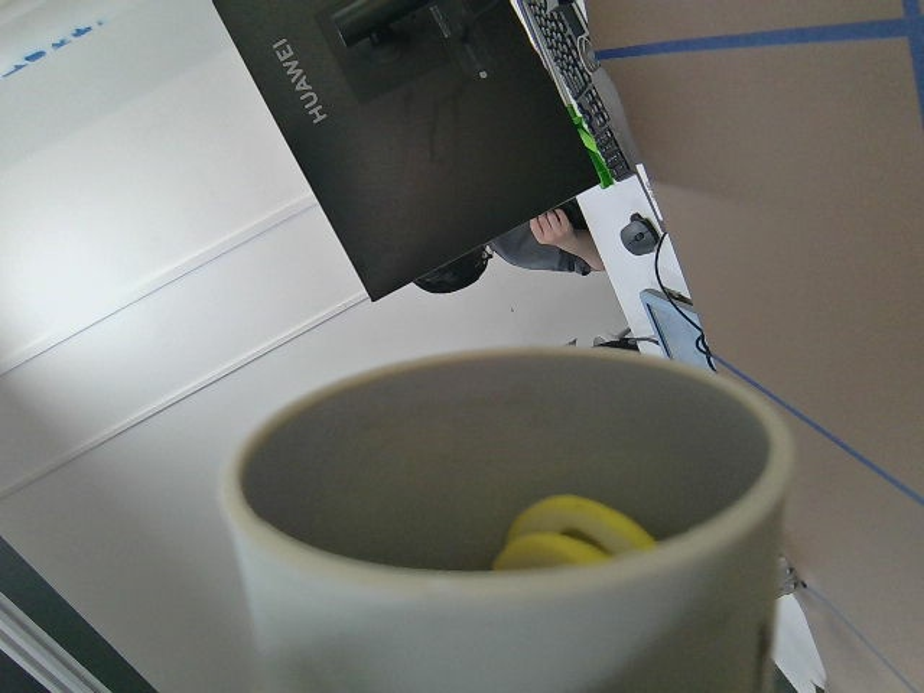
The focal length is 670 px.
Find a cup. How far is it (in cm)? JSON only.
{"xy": [373, 498], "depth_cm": 13.5}
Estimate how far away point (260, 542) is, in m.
0.084
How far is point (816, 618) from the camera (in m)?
1.020
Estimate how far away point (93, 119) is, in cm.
229.9
